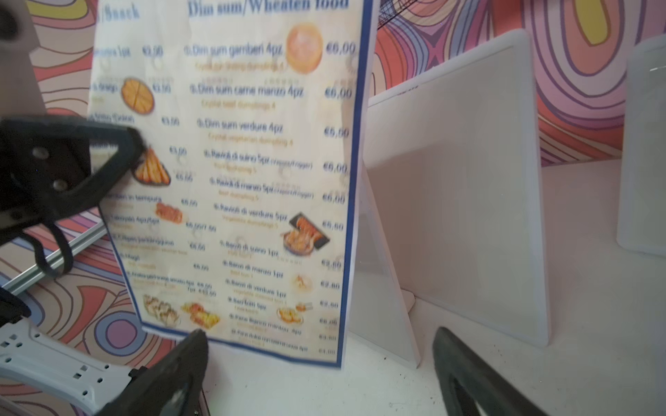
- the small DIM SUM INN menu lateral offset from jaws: Left by 5 centimeters.
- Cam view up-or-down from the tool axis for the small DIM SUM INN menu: Up.
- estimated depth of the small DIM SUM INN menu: 14 centimeters.
